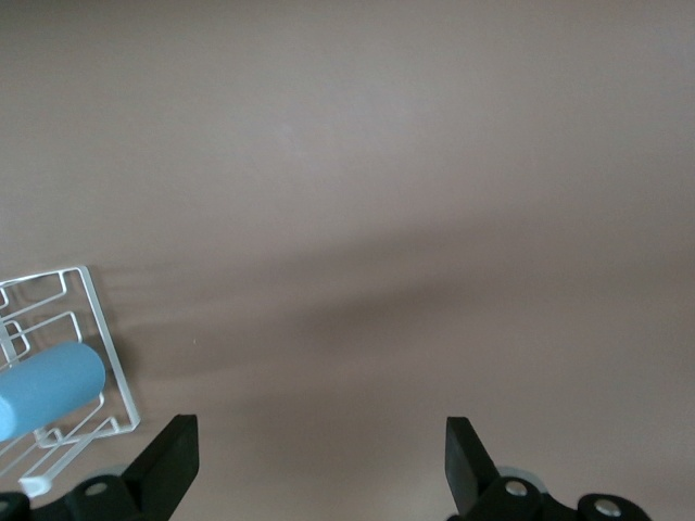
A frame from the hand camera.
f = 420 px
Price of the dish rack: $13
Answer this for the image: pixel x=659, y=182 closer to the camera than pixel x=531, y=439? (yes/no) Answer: yes
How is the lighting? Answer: The lighting is dim and uneven, with soft shadows across the surface.
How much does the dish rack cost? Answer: $13
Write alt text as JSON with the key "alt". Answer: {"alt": "A blue item in a white wire rack on a plain surface, seen between black gripper fingers"}
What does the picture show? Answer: A light-blue rounded object lies in a white wire rack on a plain greyish-brown surface, with two black gripper fingers at the bottom edge.
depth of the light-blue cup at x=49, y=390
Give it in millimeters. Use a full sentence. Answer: From where the picture was taken, the light-blue cup at x=49, y=390 is about 434 mm away.
